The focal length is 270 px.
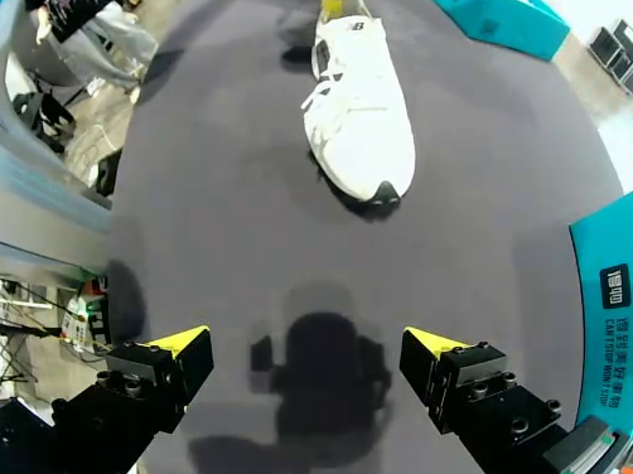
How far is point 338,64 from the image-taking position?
0.225 meters

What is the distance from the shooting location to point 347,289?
0.253 meters

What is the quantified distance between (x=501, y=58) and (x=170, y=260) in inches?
26.48

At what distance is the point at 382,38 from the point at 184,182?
0.288m

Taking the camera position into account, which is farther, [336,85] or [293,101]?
[293,101]

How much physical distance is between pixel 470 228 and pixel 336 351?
0.197 m

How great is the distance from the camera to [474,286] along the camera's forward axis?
0.248m

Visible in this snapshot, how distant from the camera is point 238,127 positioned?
0.306 metres

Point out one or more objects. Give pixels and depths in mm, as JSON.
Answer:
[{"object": "sneaker", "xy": [360, 115], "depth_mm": 222}]

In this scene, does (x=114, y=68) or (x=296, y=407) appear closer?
(x=296, y=407)

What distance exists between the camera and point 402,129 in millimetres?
228

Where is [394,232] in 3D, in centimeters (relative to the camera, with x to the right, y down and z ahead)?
(8.0, -0.5, 26.6)

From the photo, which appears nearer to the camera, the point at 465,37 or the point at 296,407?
the point at 296,407

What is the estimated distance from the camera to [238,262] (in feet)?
0.861

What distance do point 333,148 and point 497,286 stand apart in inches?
9.23

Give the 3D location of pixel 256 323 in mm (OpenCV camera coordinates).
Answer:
(-58, 85, 247)

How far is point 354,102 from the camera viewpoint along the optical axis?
22.0 cm

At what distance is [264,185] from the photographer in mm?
283
